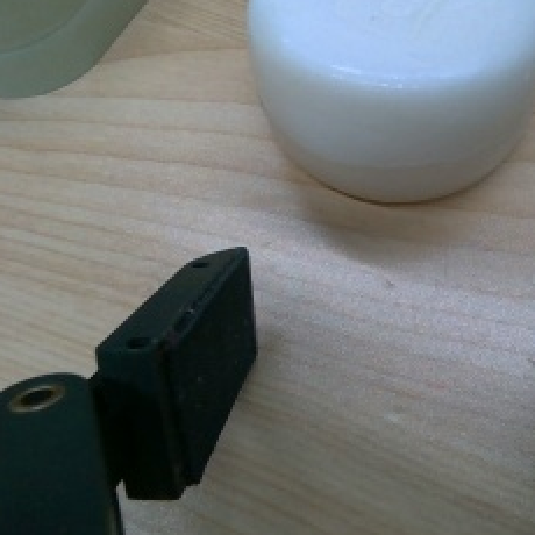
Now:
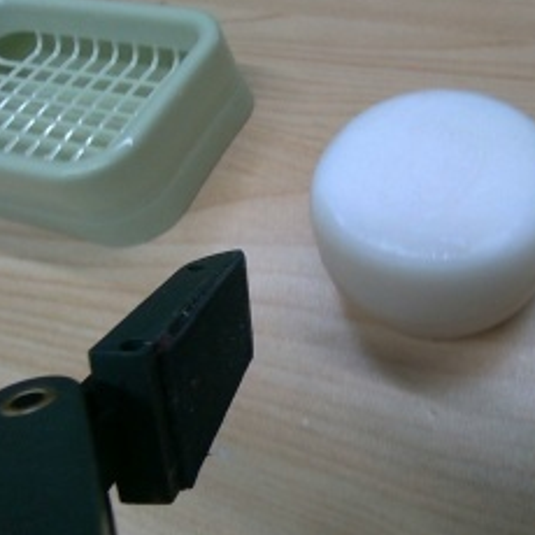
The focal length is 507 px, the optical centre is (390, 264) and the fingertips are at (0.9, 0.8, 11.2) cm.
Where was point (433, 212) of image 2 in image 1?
[397, 30]
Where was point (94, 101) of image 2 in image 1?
out of view
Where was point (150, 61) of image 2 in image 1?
out of view
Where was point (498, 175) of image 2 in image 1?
out of view
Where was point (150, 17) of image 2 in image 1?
out of view
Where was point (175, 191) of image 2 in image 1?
[81, 34]
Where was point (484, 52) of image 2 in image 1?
out of view
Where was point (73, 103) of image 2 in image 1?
out of view
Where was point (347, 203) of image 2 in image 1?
[293, 14]
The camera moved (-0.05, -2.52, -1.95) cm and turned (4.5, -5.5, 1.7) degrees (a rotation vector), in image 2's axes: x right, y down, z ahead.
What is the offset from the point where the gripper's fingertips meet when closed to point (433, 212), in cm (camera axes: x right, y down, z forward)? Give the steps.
Same point in image 1: (397, 30)
Lens distortion: small
Corrected for the turn = (397, 30) rotated by (-4.5, 5.5, -1.7) degrees = (439, 75)
Shift in y = 75 - 212 = -137 px
Pixels from centre = 75 - 264 = -189 px
Depth = (focal length * move down - pixels from centre * move ahead) / shift = (507 * (-2.52) - (-189) * (-1.95)) / (-137) = (-1277.64 - 368.55) / (-137) = -1646.19 / (-137) = 12.0 cm
Right of the camera = (x - centre x) * depth / focal length = (433 - 390) * 12.0 / 507 = 1.0 cm
Down from the camera = (y - centre y) * depth / focal length = (212 - 264) * 12.0 / 507 = -1.2 cm
Offset = (right, down, depth) - fingertips = (1.0, -1.2, 12.0) - (0.9, 0.8, 11.2) = (0.1, -2.0, 0.8) cm
If I closed now, would that point be between the fingertips? maybe
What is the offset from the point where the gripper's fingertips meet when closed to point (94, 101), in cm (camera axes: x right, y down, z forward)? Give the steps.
Same point in image 1: out of view, so can't triangulate
Depth by eye ≈ 19.0 cm
Right of the camera = (x - centre x) * depth / focal length = (94 - 390) * 19.0 / 507 = -11.1 cm
Down from the camera = (y - centre y) * depth / focal length = (101 - 264) * 19.0 / 507 = -6.1 cm
Offset = (right, down, depth) - fingertips = (-11.1, -6.1, 19.0) - (0.9, 0.8, 11.2) = (-12.0, -6.9, 7.8) cm
If I closed now, would that point be between the fingertips? no
